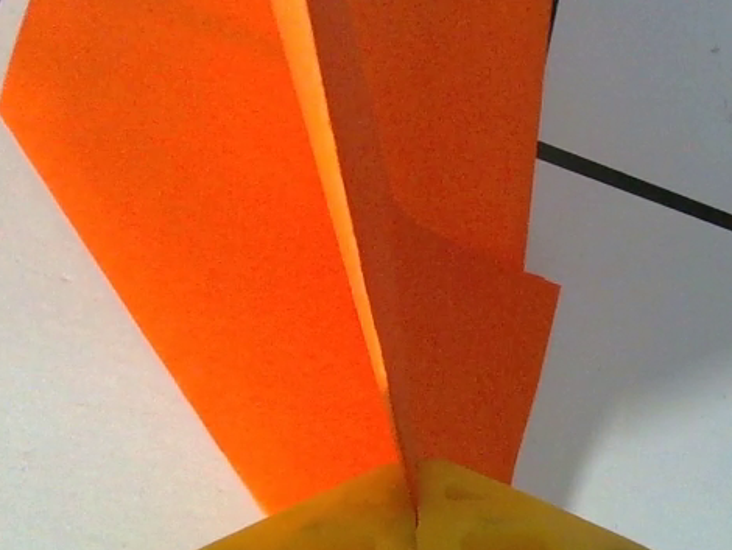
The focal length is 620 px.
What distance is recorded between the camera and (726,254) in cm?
13.5

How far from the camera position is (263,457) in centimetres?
10.7

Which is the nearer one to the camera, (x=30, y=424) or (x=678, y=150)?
(x=30, y=424)

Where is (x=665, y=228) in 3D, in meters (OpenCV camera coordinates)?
(0.066, -0.010, 0.132)

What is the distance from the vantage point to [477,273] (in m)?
0.119

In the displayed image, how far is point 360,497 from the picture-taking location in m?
0.079

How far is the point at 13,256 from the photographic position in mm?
102

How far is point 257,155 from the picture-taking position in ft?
0.369

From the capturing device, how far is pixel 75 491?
100 mm

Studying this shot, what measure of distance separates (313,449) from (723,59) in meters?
0.130

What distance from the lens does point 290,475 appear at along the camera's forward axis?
0.352 ft

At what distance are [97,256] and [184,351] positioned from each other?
21 mm

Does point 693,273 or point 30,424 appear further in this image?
point 693,273

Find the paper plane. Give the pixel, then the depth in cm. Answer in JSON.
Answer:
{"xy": [295, 172], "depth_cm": 11.4}

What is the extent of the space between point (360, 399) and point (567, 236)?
55 millimetres

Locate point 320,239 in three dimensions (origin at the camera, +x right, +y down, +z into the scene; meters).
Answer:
(-0.008, -0.007, 0.113)

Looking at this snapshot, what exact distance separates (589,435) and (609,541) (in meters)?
0.059

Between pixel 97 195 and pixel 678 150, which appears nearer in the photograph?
pixel 97 195
